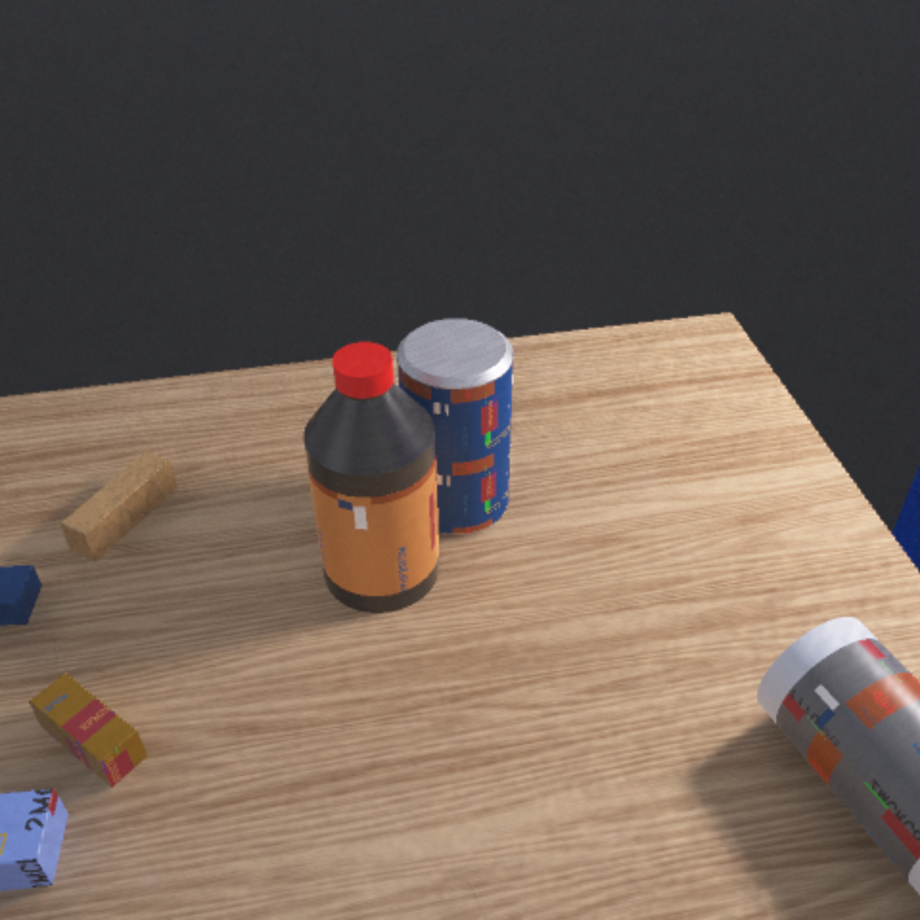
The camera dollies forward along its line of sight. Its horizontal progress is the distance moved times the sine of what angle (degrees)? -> 49 degrees
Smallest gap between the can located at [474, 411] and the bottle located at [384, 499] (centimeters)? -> 0.5 cm
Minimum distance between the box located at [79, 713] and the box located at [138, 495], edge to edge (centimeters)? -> 9.9 cm
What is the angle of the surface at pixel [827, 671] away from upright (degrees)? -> 61 degrees
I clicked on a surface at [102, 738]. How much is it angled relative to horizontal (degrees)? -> 0 degrees
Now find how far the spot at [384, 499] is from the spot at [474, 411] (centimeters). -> 7.6 cm
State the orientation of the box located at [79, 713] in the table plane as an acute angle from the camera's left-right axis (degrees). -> 37 degrees
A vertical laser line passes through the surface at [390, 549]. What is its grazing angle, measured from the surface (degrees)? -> 0 degrees
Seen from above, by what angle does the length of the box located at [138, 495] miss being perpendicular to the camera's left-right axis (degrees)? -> 29 degrees
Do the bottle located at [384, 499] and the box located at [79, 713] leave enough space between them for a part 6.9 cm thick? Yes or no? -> yes
